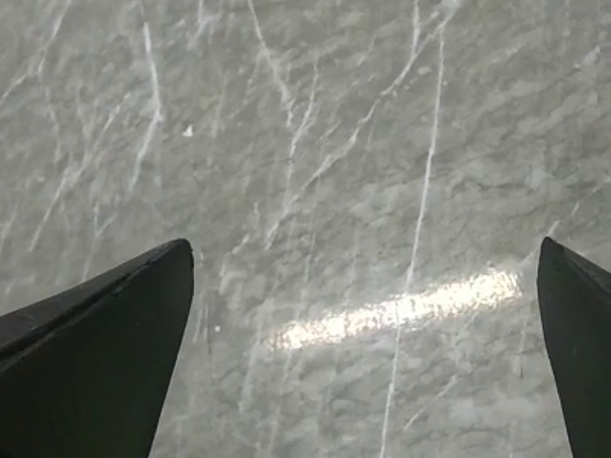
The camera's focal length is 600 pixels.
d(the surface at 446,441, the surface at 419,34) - 10.1 inches
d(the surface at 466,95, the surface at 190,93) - 9.3 inches
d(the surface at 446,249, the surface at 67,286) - 13.2 inches
